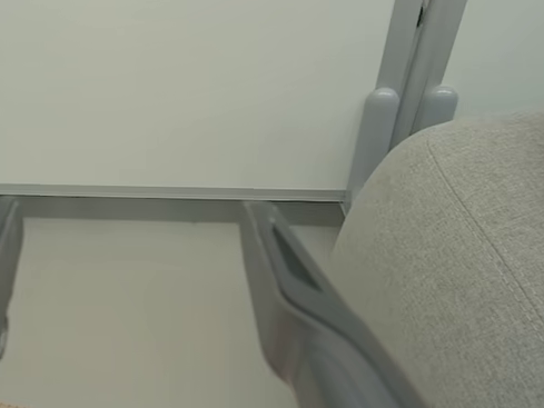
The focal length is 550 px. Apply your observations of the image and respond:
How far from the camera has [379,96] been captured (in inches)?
28.45

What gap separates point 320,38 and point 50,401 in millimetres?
521

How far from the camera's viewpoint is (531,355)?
0.312m

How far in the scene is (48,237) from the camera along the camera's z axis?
0.773 m

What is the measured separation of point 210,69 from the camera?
0.681 metres

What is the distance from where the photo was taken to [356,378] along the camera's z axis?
7.7 centimetres

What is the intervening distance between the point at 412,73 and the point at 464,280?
1.385 ft

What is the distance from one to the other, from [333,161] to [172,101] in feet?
0.762

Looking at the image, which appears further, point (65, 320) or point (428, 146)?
point (65, 320)

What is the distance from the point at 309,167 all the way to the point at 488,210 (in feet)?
1.369

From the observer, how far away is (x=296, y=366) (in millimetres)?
85

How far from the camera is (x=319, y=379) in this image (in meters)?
0.078

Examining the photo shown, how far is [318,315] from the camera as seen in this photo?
85mm

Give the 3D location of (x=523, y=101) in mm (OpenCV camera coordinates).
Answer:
(298, -128, 770)

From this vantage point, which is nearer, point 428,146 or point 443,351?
point 443,351

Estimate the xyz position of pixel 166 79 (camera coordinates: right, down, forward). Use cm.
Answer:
(-12.9, -15.7, 67.9)

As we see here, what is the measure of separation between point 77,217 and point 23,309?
19.6 cm

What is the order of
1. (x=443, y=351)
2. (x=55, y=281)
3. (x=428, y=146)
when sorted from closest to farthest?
(x=443, y=351) < (x=428, y=146) < (x=55, y=281)

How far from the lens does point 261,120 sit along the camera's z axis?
0.734 meters

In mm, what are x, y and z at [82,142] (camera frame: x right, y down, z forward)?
(-254, -83, 716)

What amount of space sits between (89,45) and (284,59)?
0.784 ft

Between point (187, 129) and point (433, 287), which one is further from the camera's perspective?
point (187, 129)

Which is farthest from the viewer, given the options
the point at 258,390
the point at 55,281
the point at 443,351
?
the point at 55,281
